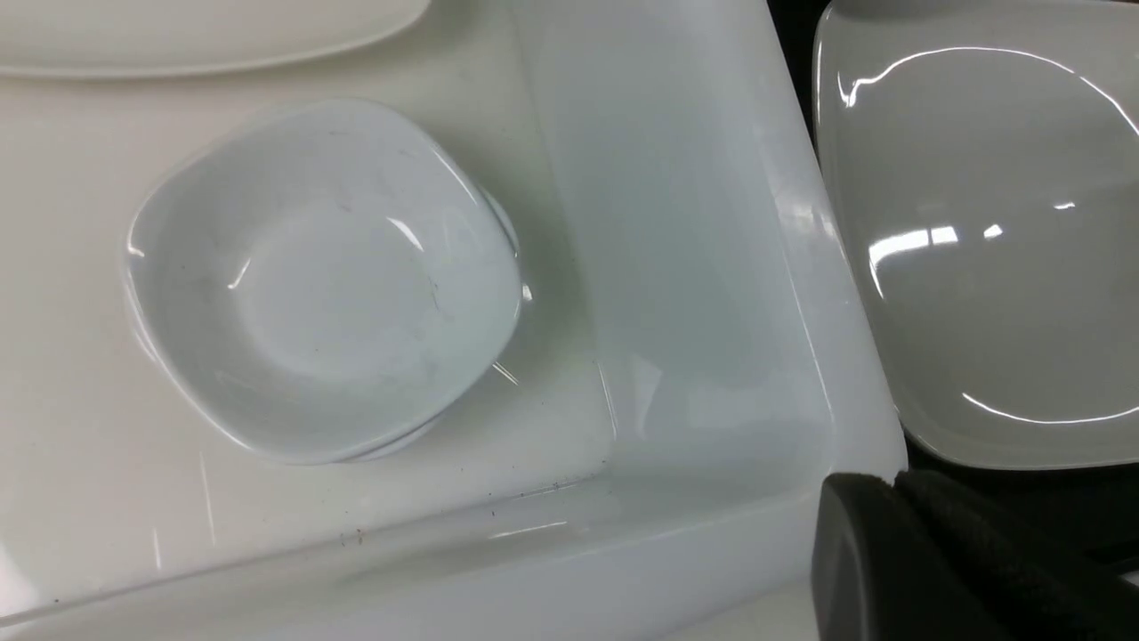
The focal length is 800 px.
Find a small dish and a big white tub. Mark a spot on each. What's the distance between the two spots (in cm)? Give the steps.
Small dish: at (329, 285), depth ≈ 30.1 cm
Big white tub: at (694, 268), depth ≈ 25.7 cm
Offset in the image plane ≈ 13.0 cm
Depth offset = 30.1 - 25.7 = 4.4 cm
Straight-line distance = √(offset in the image plane² + depth offset²) = √(13.0² + 4.4²) = 13.7 cm
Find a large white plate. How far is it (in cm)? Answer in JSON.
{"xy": [978, 268], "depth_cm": 39.9}
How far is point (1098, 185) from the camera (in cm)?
43.2
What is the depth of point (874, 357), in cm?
21.2
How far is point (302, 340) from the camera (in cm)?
29.4
